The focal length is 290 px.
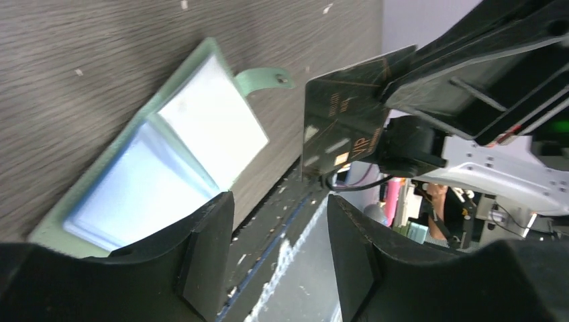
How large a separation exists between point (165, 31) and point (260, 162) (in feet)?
0.496

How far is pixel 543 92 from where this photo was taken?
0.149 metres

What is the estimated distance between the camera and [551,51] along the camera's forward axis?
0.142 meters

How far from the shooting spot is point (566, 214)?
0.394 meters

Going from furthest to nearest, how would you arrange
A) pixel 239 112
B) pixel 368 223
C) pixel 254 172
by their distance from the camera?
1. pixel 254 172
2. pixel 239 112
3. pixel 368 223

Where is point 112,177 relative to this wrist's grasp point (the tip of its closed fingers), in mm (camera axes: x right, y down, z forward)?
(-90, -10, 7)

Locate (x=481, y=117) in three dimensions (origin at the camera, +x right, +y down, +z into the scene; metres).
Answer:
(0.113, -0.026, 0.164)

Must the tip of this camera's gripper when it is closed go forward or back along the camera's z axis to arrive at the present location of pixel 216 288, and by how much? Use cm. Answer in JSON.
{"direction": "back", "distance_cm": 3.7}

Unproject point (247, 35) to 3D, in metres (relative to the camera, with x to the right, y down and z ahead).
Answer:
(-0.031, -0.106, 0.241)

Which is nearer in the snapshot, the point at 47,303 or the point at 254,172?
the point at 47,303

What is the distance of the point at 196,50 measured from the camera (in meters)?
0.197

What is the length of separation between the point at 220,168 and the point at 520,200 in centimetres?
43.5

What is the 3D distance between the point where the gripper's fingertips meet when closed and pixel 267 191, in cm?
16.9

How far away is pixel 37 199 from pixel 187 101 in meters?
0.096

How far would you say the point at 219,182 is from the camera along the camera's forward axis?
232 millimetres

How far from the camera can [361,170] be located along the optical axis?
1.951 feet

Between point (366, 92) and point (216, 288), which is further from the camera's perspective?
point (366, 92)

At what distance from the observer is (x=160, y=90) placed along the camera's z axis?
0.583 feet

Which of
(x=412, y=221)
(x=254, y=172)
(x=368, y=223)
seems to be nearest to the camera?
(x=368, y=223)

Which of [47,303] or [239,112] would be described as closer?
[47,303]

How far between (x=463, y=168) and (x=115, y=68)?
423 millimetres

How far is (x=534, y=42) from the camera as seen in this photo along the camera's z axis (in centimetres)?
12.8

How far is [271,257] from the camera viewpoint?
347 mm

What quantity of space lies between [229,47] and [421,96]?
0.150 meters

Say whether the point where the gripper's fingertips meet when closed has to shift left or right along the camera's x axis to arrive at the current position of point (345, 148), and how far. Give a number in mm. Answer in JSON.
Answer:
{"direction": "right", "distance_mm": 35}

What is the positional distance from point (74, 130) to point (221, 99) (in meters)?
0.097

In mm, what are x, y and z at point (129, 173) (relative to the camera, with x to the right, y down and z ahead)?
(-89, 7, 165)
